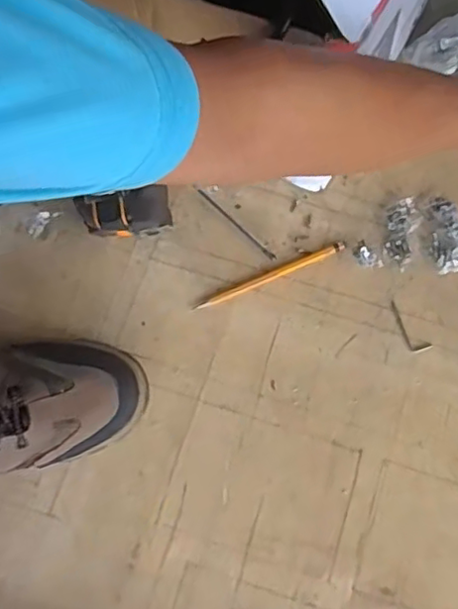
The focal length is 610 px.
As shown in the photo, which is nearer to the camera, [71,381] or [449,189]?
[71,381]

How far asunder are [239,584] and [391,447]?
16.2cm

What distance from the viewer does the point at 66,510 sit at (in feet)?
1.76

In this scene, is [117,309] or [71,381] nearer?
[71,381]

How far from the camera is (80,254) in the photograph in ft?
1.88

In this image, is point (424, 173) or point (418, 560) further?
point (424, 173)

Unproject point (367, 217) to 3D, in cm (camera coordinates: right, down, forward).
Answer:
(13.2, -8.3, 55.9)

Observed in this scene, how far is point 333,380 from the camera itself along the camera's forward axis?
0.53m

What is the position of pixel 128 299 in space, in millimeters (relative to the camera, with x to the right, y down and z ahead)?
(-89, -7, 570)

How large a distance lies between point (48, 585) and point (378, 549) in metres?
0.26

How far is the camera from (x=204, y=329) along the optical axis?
55.5 centimetres

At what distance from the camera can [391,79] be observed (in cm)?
28.8

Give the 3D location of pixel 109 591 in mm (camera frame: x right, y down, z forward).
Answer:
(-90, 223, 522)

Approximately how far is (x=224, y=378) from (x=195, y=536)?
126 mm

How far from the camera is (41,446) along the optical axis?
1.623 ft

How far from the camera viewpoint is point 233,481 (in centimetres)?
52.7

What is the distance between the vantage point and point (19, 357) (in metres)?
0.52

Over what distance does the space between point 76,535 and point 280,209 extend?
0.32 metres

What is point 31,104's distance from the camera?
0.18 m

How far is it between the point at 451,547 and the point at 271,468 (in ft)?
0.52

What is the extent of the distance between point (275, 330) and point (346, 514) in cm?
16.3
